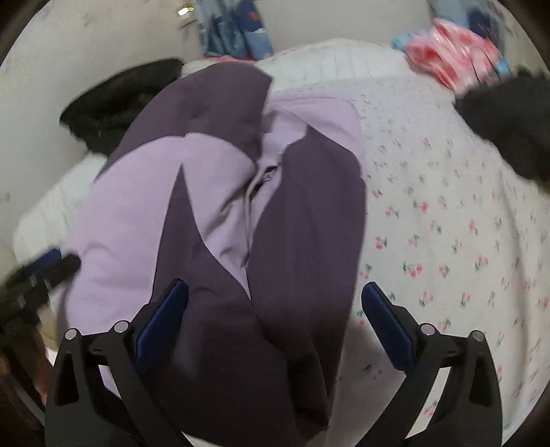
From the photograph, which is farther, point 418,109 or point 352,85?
point 352,85

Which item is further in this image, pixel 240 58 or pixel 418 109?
pixel 240 58

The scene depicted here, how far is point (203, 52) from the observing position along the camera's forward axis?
2.539 ft

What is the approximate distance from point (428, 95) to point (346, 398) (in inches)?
23.41

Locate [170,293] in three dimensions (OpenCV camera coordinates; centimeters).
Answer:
(-4.8, 3.3, 8.7)

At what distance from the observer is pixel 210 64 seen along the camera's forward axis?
73.6 centimetres

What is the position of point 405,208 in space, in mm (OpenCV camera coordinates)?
(143, -17, 195)

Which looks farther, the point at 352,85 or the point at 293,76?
the point at 293,76

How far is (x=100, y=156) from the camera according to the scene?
0.474 m

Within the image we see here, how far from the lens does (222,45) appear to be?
751 mm

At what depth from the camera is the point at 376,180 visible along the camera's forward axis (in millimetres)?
234

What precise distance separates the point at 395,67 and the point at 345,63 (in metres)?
0.171

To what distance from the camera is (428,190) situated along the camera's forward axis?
0.643ft

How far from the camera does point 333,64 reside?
1.743 ft

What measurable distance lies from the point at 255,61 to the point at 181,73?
1.187 ft

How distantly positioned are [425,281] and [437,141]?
22.9 centimetres

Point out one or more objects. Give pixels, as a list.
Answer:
- jacket (213, 206)

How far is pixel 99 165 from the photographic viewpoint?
0.457m
